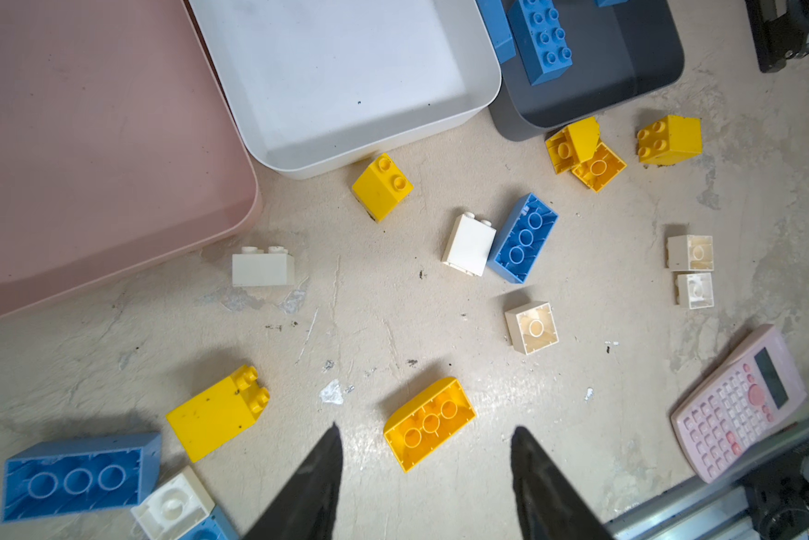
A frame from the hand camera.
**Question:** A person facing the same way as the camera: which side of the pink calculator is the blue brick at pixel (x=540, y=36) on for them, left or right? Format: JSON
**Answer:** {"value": "left"}

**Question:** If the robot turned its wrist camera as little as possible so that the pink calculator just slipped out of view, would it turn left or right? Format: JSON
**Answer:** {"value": "left"}

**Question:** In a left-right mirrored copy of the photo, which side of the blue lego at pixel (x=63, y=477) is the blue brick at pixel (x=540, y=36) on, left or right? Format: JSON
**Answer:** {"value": "left"}

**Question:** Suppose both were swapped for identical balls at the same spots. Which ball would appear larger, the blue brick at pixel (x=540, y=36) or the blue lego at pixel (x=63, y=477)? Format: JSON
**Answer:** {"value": "the blue lego"}

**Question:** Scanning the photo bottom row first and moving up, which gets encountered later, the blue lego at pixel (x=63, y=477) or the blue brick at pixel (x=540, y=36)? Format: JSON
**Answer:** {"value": "the blue brick"}

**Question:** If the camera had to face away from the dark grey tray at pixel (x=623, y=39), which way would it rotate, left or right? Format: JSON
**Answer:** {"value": "left"}

